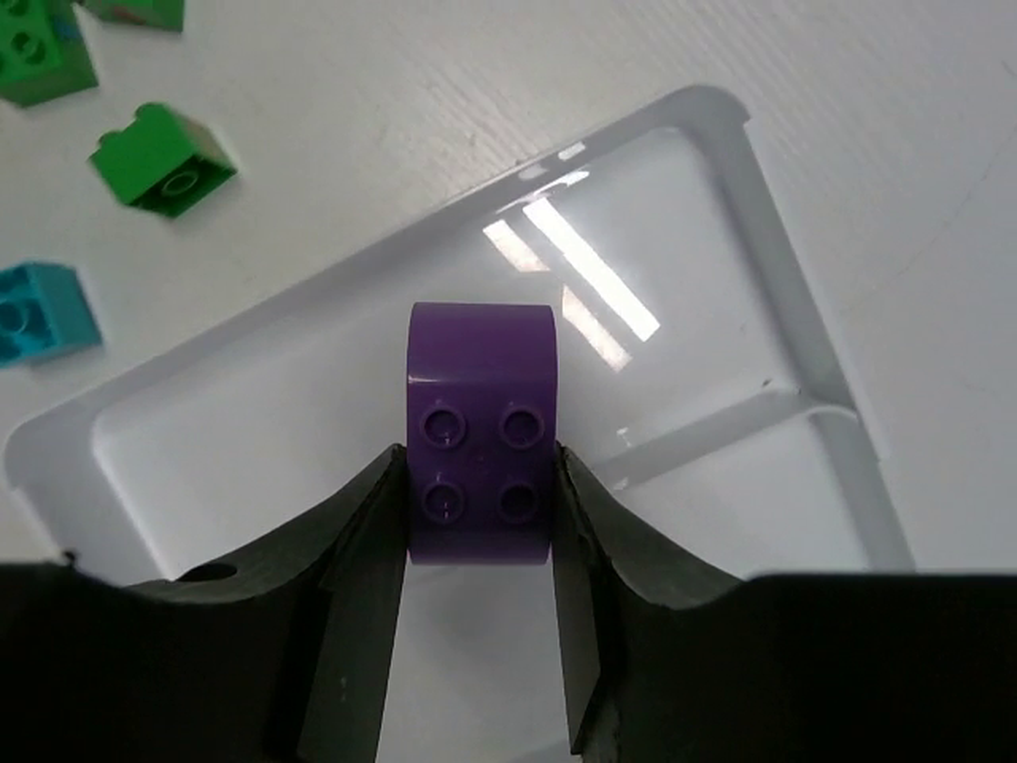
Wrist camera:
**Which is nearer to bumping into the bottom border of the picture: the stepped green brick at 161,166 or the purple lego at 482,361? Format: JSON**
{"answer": "the purple lego"}

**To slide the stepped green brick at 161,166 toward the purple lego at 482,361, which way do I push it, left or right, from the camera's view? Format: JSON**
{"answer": "right"}

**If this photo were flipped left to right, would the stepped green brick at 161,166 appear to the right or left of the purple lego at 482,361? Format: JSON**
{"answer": "right"}

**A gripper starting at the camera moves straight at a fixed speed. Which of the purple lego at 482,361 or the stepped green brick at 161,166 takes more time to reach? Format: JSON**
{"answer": "the stepped green brick"}

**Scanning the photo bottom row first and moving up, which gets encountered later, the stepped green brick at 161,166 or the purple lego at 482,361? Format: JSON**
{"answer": "the stepped green brick"}

